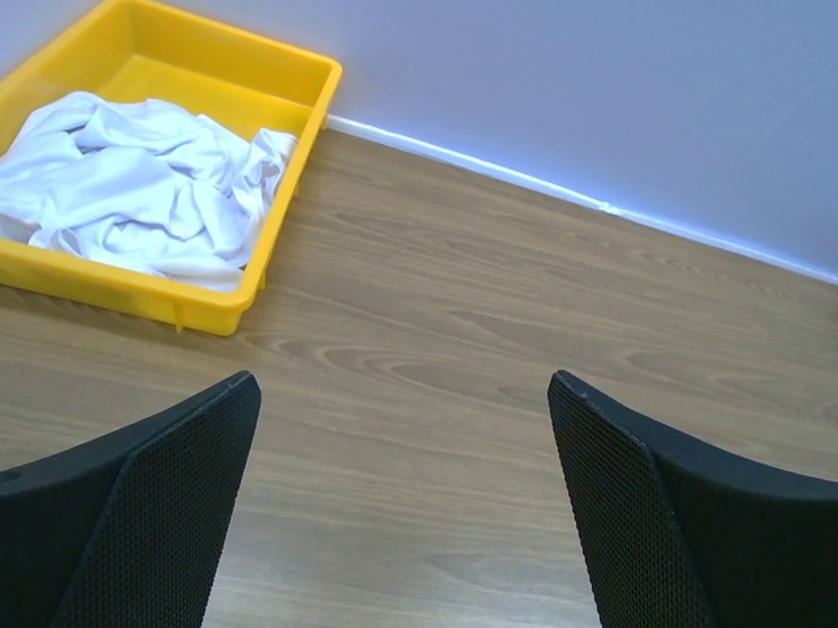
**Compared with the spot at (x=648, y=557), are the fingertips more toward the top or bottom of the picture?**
top

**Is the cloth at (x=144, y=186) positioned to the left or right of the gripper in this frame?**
left

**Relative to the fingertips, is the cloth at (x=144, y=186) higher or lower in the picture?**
higher

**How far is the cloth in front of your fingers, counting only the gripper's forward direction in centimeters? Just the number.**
26.8

